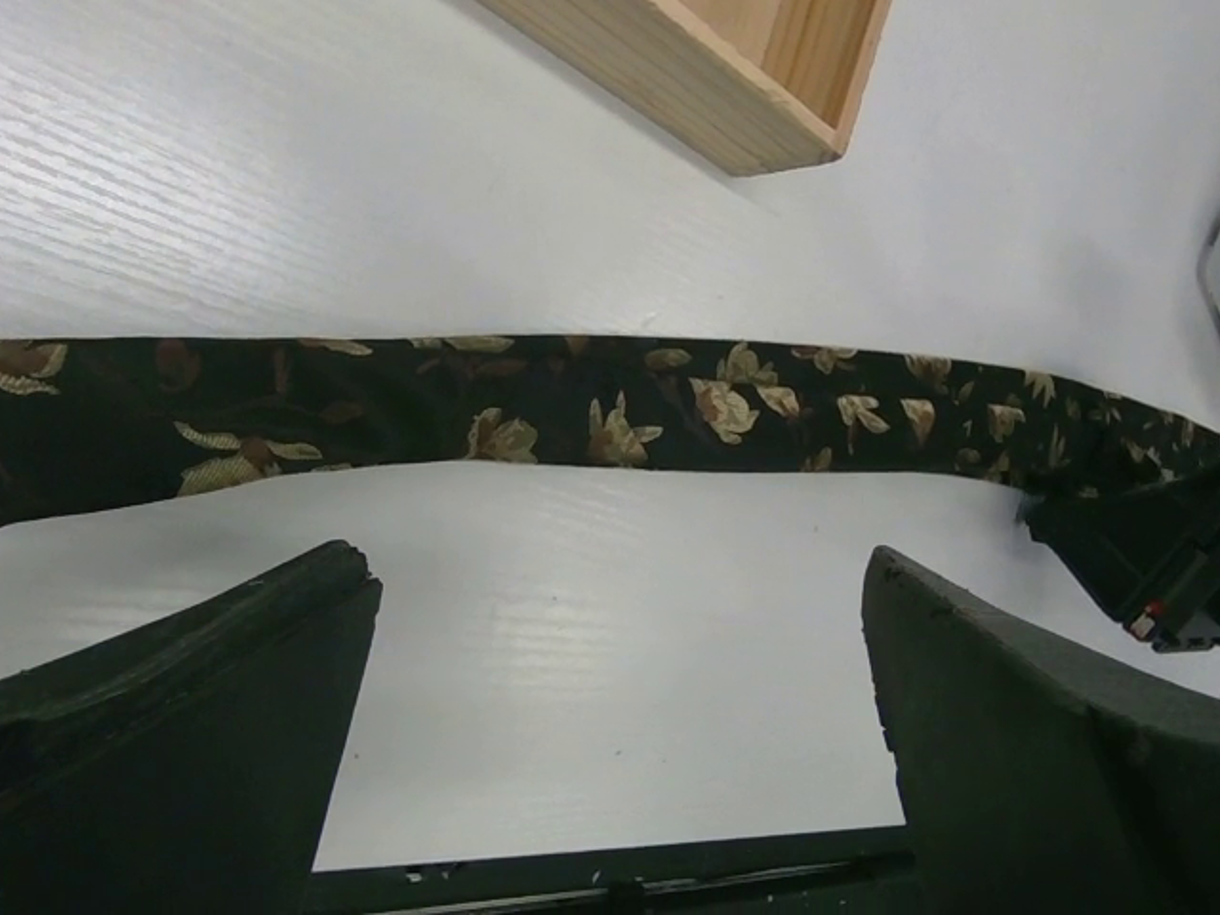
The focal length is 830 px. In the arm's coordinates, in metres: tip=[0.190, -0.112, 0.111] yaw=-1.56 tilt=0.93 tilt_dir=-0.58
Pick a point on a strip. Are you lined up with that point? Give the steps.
Strip: at (75, 427)
Where the gripper would land, going straight down: (403, 478)
Offset right in the picture ≈ -0.077 m
Offset up in the picture ≈ 0.020 m
Picture right, in the arm's axes = (cos(yaw), sin(yaw)) = (cos(-1.56), sin(-1.56)) = (0.011, -1.000)
Picture up, in the arm's axes = (-sin(yaw), cos(yaw)) = (1.000, 0.011)
Move = offset right × picture right + offset up × picture up = -0.077 × (0.011, -1.000) + 0.020 × (1.000, 0.011) = (0.019, 0.077) m
Target = tip + move = (0.190, -0.112) + (0.019, 0.077) = (0.209, -0.035) m
Length of the move = √(0.019² + 0.077²) = 0.079 m
Lined up (within 0.02 m)? 0.079 ≥ 0.02, so no
